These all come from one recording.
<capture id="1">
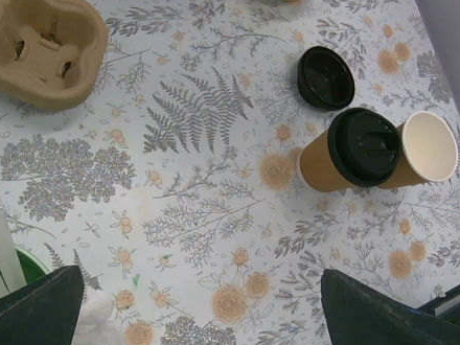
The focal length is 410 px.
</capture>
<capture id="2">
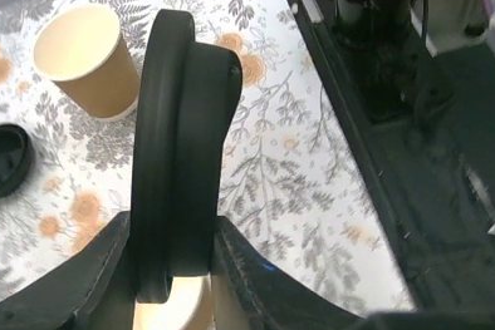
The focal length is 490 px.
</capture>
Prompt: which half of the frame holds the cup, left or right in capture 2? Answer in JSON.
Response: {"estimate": "left"}

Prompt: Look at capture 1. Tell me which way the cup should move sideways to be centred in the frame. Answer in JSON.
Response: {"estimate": "left"}

